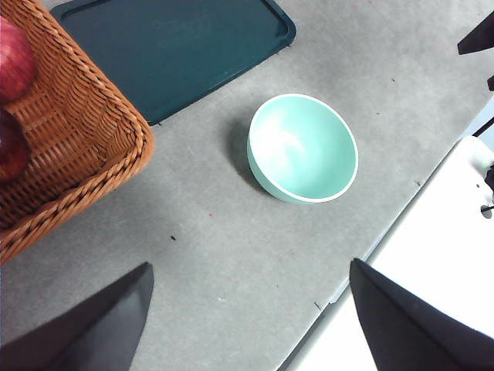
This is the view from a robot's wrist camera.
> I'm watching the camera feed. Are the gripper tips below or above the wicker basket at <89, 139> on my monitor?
below
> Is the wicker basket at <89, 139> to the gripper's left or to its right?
left
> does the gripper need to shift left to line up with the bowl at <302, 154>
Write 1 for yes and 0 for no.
0
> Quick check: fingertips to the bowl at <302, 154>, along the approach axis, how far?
29.8 cm
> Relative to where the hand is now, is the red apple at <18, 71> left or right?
left
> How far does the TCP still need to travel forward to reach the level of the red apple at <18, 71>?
19.0 cm
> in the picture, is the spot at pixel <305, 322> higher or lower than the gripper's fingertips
lower
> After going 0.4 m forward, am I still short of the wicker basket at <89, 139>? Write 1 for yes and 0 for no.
0
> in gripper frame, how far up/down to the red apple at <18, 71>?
up by 5.8 cm
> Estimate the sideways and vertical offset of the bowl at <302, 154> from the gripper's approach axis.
right by 5.8 cm and down by 3.9 cm
